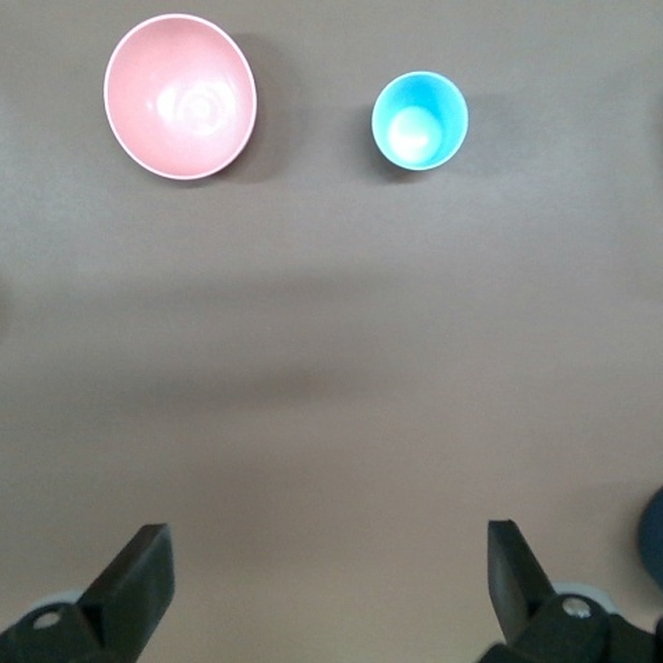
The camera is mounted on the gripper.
(1) How far off are the gripper fingertips from the blue bowl located at (421,113)?
Solution: 435 mm
